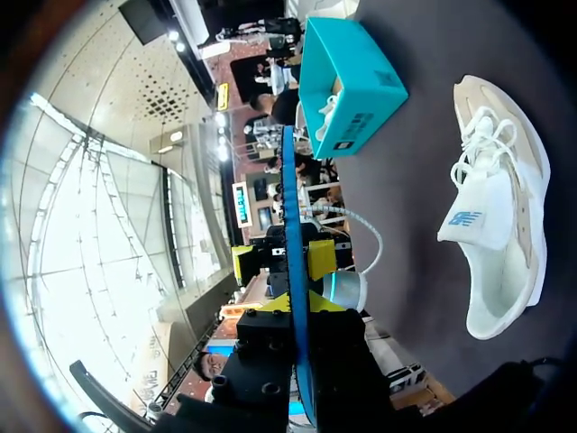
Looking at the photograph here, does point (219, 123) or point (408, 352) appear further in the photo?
point (219, 123)

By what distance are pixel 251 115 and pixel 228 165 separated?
2.012 meters

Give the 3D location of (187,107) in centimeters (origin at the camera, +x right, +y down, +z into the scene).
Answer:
(-388.1, -387.1, 471.4)

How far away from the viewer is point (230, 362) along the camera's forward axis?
0.055 m

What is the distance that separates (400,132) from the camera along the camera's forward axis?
1.102ft

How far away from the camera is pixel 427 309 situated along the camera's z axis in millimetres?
332

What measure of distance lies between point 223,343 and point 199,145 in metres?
6.220

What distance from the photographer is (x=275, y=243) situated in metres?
0.221

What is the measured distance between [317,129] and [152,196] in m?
6.369

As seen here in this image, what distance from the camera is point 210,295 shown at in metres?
5.568

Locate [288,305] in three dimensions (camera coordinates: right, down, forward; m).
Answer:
(-0.007, 0.044, 0.093)

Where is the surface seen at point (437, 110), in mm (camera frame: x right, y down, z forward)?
(225, -185, 213)

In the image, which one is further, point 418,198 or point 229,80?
point 229,80

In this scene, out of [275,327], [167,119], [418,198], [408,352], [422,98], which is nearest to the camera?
[275,327]

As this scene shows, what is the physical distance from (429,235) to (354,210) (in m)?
0.427

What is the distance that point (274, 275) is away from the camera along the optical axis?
0.763 feet

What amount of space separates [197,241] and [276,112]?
5930mm

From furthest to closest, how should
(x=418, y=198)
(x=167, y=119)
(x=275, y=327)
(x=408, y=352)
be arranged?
(x=167, y=119) → (x=408, y=352) → (x=418, y=198) → (x=275, y=327)

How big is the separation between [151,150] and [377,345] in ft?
25.012

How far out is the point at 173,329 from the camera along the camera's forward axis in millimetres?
3652

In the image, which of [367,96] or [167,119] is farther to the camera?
[167,119]

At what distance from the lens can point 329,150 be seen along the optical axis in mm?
536

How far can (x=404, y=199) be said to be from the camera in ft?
1.283
